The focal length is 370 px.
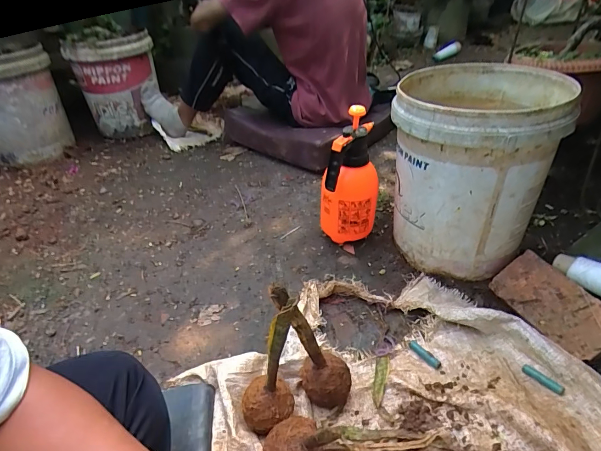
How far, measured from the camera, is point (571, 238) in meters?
0.846

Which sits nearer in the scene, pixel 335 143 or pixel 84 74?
pixel 335 143

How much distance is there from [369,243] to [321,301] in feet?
0.780

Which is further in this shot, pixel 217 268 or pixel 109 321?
pixel 217 268

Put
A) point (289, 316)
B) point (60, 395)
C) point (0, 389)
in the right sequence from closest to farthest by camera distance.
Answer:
point (0, 389) < point (60, 395) < point (289, 316)

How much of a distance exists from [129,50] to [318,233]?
0.955m

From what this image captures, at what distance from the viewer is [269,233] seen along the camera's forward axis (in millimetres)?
938

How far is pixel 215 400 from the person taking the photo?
0.562m

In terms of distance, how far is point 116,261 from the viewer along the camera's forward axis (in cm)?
87.6

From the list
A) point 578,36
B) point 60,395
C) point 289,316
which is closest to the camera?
point 60,395

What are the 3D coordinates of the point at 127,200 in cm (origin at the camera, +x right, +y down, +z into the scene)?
(-52.0, -7.7, 111.2)

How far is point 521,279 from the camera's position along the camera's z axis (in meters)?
0.696

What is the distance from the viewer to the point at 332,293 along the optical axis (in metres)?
0.748

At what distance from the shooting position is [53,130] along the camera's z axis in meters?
1.293

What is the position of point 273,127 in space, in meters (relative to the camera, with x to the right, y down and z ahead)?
(-0.099, -0.357, 1.346)

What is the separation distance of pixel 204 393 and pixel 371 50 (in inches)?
85.68

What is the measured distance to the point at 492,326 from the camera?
644mm

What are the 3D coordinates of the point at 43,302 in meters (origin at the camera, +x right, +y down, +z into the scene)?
(-0.547, 0.165, 0.786)

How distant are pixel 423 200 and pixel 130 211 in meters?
0.798

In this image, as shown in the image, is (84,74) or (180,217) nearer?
(180,217)

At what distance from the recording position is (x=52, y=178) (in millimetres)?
1199

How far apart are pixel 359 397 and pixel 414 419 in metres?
0.086

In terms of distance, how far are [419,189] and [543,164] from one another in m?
0.205
